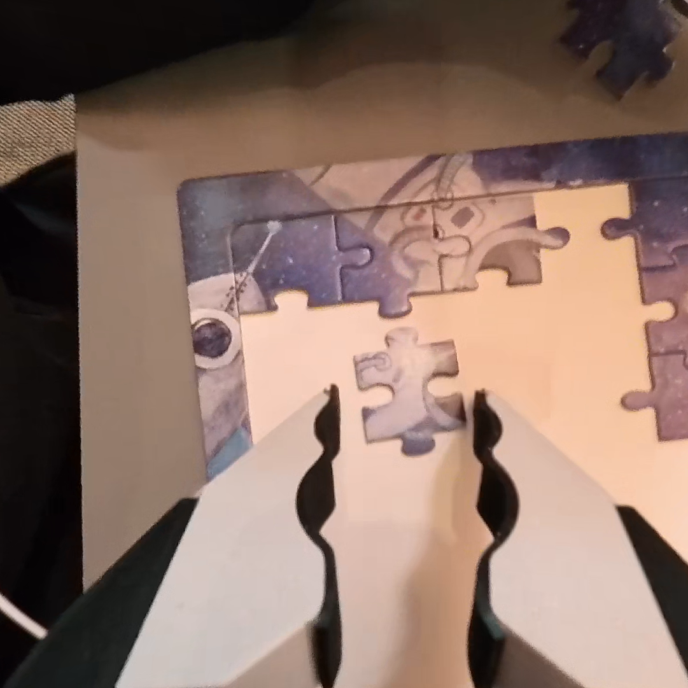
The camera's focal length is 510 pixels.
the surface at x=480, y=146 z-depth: 17.4 cm
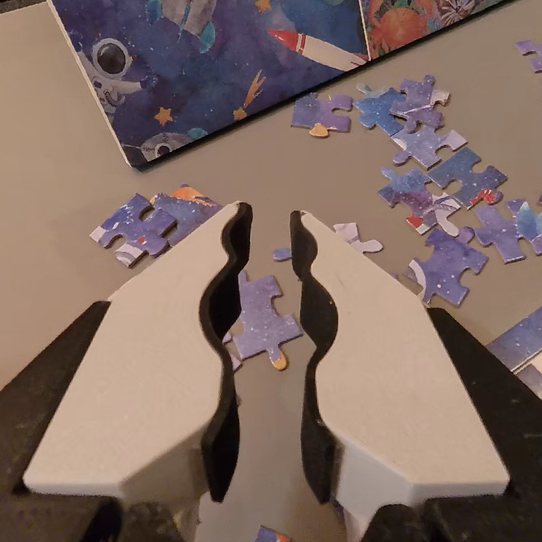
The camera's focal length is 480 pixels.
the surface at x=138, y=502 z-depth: 6.4 cm
